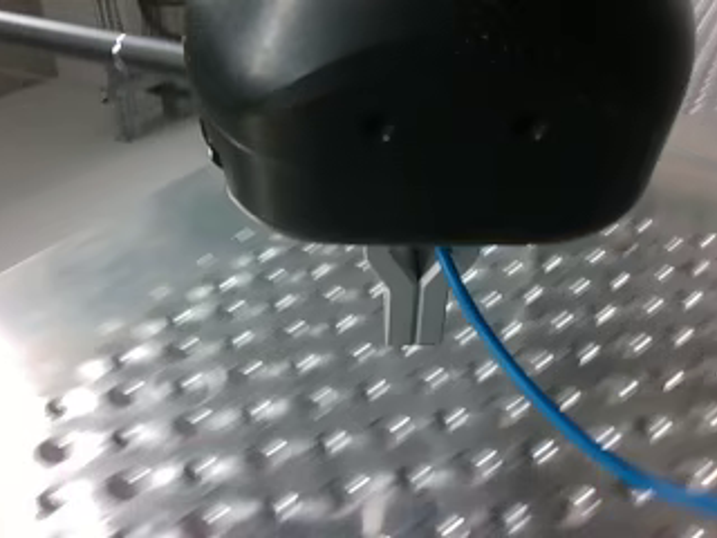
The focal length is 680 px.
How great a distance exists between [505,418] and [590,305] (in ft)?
0.185

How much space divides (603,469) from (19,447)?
0.412 ft

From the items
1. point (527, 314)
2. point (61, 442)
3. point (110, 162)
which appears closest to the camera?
point (61, 442)

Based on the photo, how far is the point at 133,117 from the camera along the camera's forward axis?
6.975 feet

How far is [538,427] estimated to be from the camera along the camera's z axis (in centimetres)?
15.3

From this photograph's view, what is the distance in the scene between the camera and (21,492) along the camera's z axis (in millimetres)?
138

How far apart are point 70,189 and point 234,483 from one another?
1887mm

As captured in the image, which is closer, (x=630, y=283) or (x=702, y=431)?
(x=702, y=431)

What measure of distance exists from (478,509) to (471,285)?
0.272ft

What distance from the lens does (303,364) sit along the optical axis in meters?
0.171

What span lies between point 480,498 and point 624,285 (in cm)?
9.6

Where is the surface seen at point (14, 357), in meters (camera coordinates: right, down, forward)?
(-0.088, 0.023, 0.174)

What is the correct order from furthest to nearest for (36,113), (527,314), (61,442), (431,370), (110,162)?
(36,113), (110,162), (527,314), (431,370), (61,442)

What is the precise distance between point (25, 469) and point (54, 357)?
0.123 feet

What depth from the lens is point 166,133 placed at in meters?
2.186

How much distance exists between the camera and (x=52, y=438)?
0.494ft

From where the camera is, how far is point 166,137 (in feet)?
7.052

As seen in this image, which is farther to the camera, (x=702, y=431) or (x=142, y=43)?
(x=142, y=43)

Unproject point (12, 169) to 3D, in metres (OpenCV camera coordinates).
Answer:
(-0.992, -0.285, 1.969)

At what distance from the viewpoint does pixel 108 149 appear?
2075mm

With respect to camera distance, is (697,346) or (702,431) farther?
(697,346)

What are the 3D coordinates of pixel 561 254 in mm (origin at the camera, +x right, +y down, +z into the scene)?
(65, -5, 219)

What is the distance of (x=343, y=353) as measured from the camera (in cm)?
17.5
